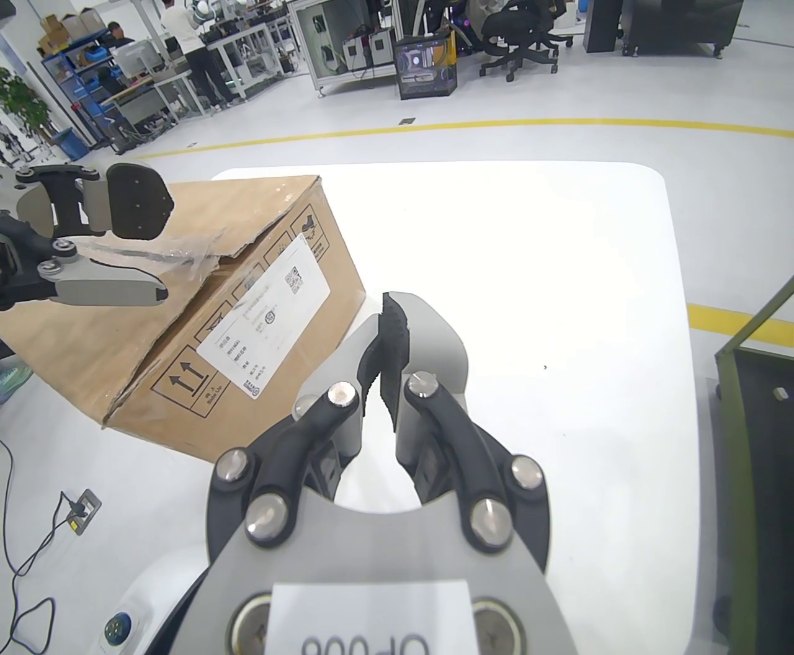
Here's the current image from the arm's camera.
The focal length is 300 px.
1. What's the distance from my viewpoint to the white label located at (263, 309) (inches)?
About 9.2 in.
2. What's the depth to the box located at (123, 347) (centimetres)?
About 18.2 cm.
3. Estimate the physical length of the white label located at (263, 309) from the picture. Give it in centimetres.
About 12.3 cm.
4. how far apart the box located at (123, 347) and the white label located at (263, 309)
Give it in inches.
About 3.5 in.
